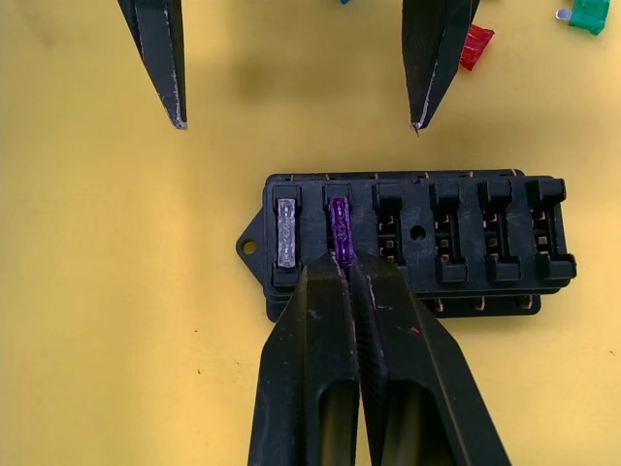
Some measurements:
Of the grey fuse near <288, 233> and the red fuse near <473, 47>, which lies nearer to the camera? the grey fuse
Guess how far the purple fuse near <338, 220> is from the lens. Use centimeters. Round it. 11cm
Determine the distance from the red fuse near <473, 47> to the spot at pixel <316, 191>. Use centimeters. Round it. 9cm
